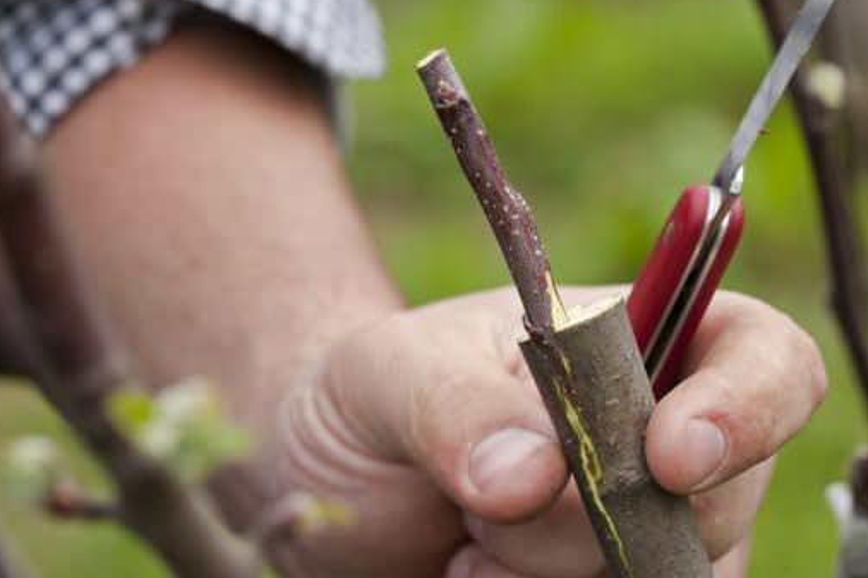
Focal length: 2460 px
> Between the point at (669, 554) and the thin twig at (493, 191), what's the distance? In centimeters, please.
8.8
> Relative to the camera, is the point at (43, 477) farther off than the point at (609, 434)?
yes
> Of the point at (669, 554) and the point at (132, 457), which has the smaller depth?
point at (669, 554)
> For this image, determine the depth of the thin twig at (493, 191). In centimeters, please.
49.1
